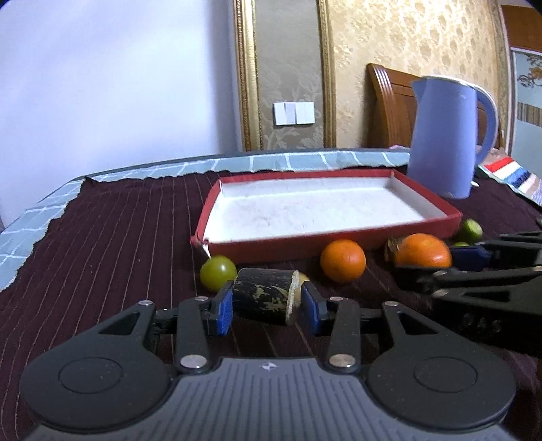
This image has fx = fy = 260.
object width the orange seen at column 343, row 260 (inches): 1.7
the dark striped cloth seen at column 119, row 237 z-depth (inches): 12.6
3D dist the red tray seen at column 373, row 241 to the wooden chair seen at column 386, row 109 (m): 1.006
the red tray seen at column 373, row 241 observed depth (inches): 9.9
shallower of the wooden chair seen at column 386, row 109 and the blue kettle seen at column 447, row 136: blue kettle
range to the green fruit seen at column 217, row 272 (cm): 21.3
